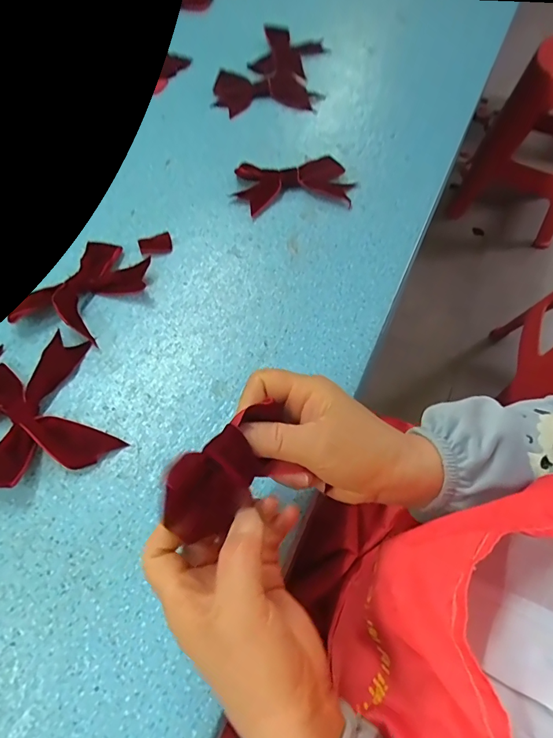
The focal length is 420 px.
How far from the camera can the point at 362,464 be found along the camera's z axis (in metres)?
0.253

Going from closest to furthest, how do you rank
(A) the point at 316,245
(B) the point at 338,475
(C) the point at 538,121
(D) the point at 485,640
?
(D) the point at 485,640 < (B) the point at 338,475 < (A) the point at 316,245 < (C) the point at 538,121

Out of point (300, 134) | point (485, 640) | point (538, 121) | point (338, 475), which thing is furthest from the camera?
point (538, 121)

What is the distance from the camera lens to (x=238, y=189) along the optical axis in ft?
1.622

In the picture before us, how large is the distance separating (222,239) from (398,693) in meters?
0.413

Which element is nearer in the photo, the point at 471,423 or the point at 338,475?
the point at 338,475

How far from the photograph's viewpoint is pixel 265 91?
0.569m

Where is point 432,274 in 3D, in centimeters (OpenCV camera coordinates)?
(50.5, -30.4, 137.1)

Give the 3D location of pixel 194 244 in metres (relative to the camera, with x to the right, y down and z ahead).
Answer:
(-0.088, -0.133, 0.451)

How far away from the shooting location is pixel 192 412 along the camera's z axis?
1.191 feet

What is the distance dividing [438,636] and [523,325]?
116.7cm

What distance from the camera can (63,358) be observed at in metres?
0.378

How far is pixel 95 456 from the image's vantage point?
33.7 cm

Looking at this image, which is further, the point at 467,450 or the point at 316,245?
the point at 316,245

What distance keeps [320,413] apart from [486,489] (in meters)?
0.118

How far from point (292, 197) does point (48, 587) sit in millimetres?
440

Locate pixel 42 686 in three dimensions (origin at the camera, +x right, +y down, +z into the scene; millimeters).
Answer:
(-150, 204, 272)

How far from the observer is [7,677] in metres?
0.272

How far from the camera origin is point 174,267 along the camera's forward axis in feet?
1.422

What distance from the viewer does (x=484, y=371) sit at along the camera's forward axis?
1.196 m

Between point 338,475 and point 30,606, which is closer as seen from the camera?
point 338,475

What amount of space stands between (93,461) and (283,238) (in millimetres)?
291

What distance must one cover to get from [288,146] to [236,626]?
519mm
